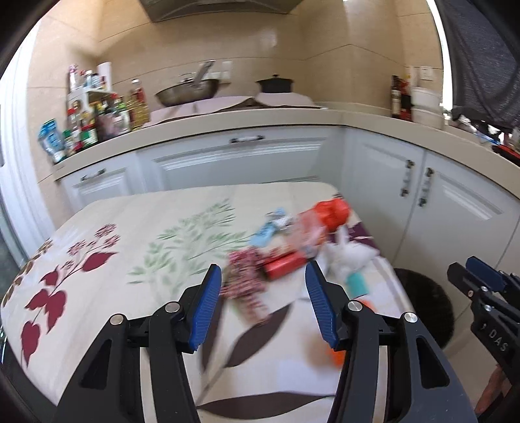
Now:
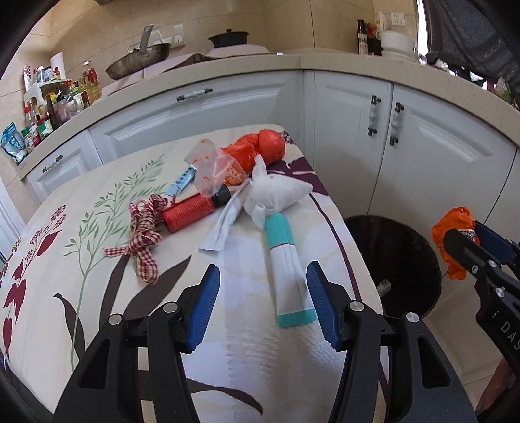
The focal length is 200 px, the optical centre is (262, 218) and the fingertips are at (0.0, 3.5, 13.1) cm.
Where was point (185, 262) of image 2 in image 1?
[286, 307]
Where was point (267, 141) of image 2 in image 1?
[339, 209]
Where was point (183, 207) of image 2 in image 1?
[281, 262]
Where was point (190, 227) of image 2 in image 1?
[284, 278]
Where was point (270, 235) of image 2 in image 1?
[353, 288]
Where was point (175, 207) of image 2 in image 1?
[274, 262]
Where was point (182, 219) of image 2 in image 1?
[279, 272]
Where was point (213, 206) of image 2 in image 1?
[303, 263]
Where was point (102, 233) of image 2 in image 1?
[181, 270]
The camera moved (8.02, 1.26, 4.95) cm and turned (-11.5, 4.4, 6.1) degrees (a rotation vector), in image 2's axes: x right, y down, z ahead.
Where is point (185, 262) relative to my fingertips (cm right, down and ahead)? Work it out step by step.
Match in image 1: (286, 307)
Lens distortion: too large to triangulate
Depth ≈ 15.2 cm
Right of the camera ≈ -6.3 cm
Down from the camera ≈ 3.5 cm
Offset = (right, down, depth) − fingertips = (-6.3, 3.5, 15.2) − (0.0, 3.5, 13.1) = (-6.3, 0.0, 2.1) cm
Is that point where the fingertips would close? no
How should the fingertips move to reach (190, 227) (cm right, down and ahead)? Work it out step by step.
Match in image 1: (284, 278)
Lens distortion: small
Corrected for the turn = (284, 278) rotated by (11.5, -4.4, -6.1) degrees = (272, 234)
Parallax in x = 272 − 190 = 82 px
Pixels from centre = 272 − 262 = 10 px
Depth = (focal length × move right − pixels from centre × move ahead) ÷ parallax = (200 × 8.02 − 10 × 4.95) ÷ 82 = (1604 − 49.5) ÷ 82 = 1554.5 ÷ 82 = 19.0 cm
Right of the camera ≈ -7.1 cm
Down from the camera ≈ 0.9 cm
Offset = (right, down, depth) − fingertips = (-7.1, 0.9, 19.0) − (0.0, 3.5, 13.1) = (-7.1, -2.6, 5.9) cm
Is that point where the fingertips would close? no
